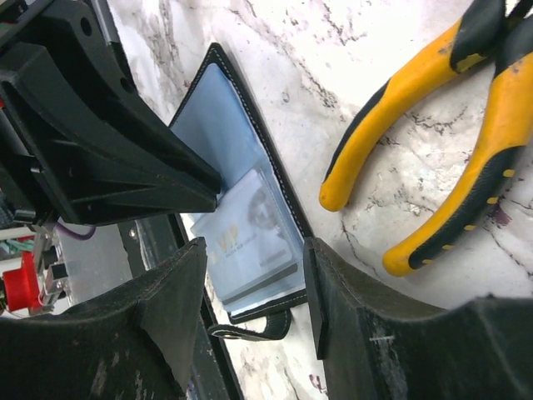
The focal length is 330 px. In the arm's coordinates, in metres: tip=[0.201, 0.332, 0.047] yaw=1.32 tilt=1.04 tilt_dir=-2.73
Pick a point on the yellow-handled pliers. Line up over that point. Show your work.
Yellow-handled pliers: pixel (480, 173)
Where the gripper would land: (294, 235)
Error right in the image ≈ 0.083 m
Error up in the image ≈ 0.033 m
Image right, in the arm's axes = (cos(yaw), sin(yaw)) = (cos(1.32), sin(1.32)) = (0.248, 0.969)
Image up, in the arm's axes = (-sin(yaw), cos(yaw)) = (-0.969, 0.248)
Move = error right × image right + error up × image up = 0.083 × (0.248, 0.969) + 0.033 × (-0.969, 0.248) = (-0.011, 0.089) m
Target = tip + move = (0.201, 0.332) + (-0.011, 0.089) = (0.190, 0.421) m
Distance to move = √((-0.011)² + 0.089²) = 0.090 m
Lined up already (within 0.02 m)? 0.090 ≥ 0.02, so no
